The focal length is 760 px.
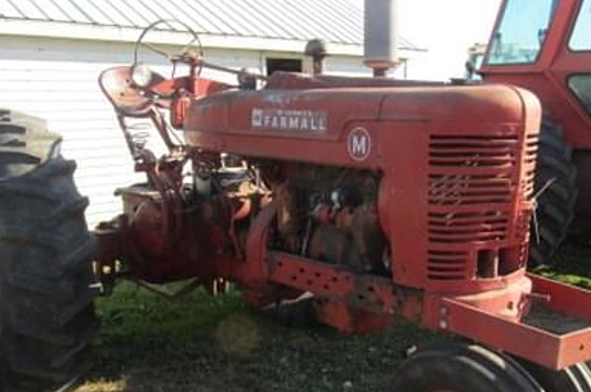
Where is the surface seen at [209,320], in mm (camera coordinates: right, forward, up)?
(-533, 4782, -778)

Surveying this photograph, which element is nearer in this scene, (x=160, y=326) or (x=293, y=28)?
(x=160, y=326)

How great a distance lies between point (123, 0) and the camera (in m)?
9.07

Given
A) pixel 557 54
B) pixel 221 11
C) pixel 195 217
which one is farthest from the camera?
pixel 221 11

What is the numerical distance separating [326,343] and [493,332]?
1.96m

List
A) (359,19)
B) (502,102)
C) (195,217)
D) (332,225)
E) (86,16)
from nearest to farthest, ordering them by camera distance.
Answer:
(502,102) < (332,225) < (195,217) < (86,16) < (359,19)

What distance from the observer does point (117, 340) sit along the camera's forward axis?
4465mm

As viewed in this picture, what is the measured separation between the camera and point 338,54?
10.6 meters

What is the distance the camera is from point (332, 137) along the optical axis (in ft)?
9.86

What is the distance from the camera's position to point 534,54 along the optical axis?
5941 millimetres

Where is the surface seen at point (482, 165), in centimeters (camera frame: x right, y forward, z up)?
(66, 261, 11)

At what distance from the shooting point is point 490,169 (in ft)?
8.55

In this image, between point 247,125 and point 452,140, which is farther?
point 247,125

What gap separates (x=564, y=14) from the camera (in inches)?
223

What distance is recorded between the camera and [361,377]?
3837 mm

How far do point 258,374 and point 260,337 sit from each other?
53 cm

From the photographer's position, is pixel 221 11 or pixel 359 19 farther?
pixel 359 19

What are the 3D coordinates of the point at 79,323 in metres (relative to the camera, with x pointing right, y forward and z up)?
(-0.91, 3.28, -0.54)

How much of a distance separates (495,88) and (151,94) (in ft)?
7.90

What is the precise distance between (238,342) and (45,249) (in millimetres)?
1510

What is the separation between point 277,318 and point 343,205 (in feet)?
5.83

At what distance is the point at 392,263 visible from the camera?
2856 millimetres

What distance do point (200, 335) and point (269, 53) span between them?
19.8 feet
